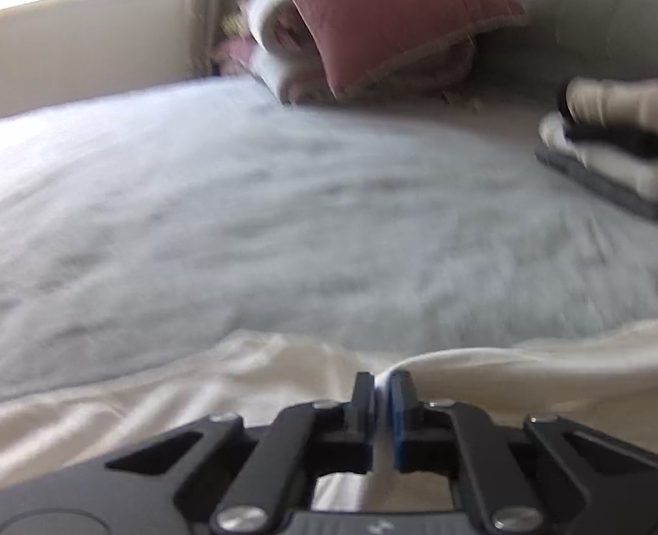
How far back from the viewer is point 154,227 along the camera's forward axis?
41.6 centimetres

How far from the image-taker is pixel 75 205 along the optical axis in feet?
1.556

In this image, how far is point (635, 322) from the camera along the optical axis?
0.864 feet

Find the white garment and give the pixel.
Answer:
[636, 368]

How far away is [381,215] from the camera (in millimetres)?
429

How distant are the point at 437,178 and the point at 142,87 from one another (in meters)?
2.121

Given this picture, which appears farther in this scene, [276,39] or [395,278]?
[276,39]

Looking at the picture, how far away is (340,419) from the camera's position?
104 mm

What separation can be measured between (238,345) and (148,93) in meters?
1.255

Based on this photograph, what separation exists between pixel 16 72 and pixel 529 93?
228.9 cm

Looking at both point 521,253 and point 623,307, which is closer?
point 623,307

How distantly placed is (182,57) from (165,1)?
326mm

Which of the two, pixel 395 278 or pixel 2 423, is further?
pixel 395 278

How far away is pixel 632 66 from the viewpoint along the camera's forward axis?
2.222 ft

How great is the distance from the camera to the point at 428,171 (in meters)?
0.542

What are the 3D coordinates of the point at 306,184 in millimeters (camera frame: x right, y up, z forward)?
(-25, 90, 509)

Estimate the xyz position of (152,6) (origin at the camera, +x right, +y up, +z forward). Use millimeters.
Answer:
(-928, 1308, 2008)

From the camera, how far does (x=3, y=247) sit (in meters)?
0.381

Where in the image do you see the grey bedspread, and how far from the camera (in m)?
(258, 218), 0.429 m
